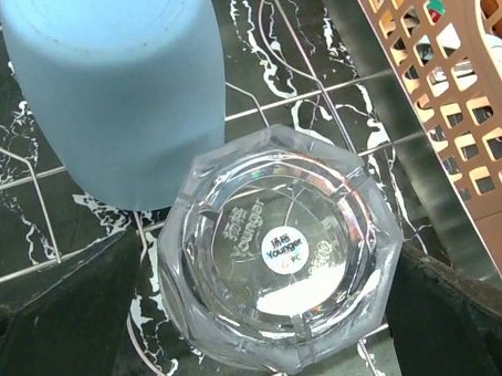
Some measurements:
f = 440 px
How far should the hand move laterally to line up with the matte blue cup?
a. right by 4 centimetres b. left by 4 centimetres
b
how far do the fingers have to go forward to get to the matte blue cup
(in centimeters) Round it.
2 centimetres
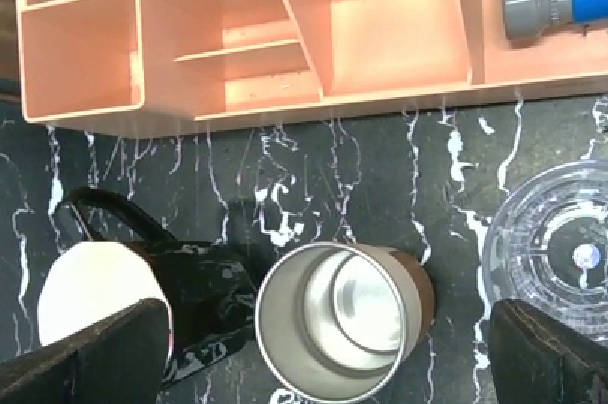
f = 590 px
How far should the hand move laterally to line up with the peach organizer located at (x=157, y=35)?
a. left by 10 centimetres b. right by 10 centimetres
a
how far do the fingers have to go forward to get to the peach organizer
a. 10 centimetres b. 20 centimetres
b
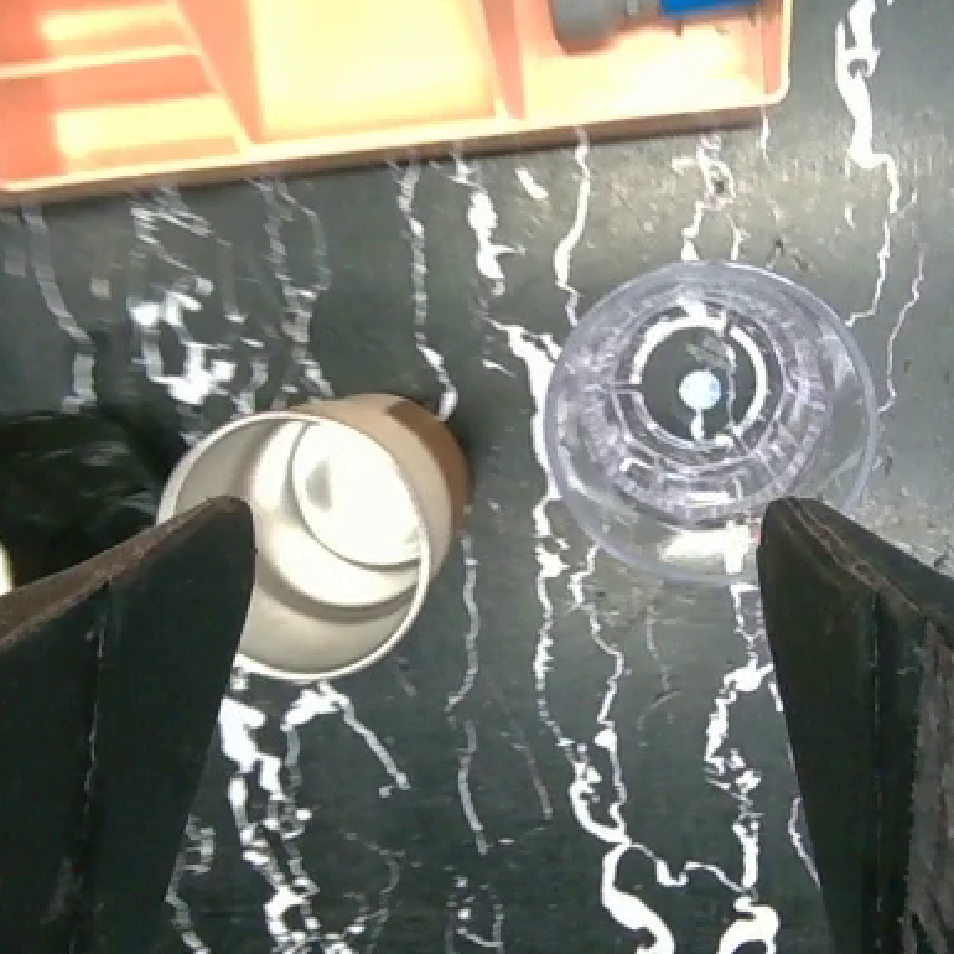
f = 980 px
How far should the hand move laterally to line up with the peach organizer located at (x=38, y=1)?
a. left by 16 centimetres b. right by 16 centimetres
a
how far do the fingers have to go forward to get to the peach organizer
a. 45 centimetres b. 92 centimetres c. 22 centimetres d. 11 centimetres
c
